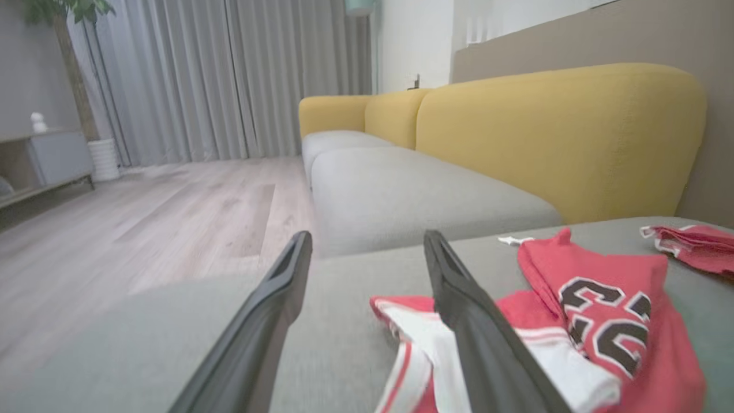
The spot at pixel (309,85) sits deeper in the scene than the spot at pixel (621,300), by 3.1 m.
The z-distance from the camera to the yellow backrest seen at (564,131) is 0.7 m.
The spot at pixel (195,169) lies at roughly 2.8 m from the camera.
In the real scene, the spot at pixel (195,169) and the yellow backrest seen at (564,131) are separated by 3.1 m, point to point.
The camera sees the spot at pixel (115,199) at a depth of 1.9 m.
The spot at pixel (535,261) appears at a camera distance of 0.3 m.
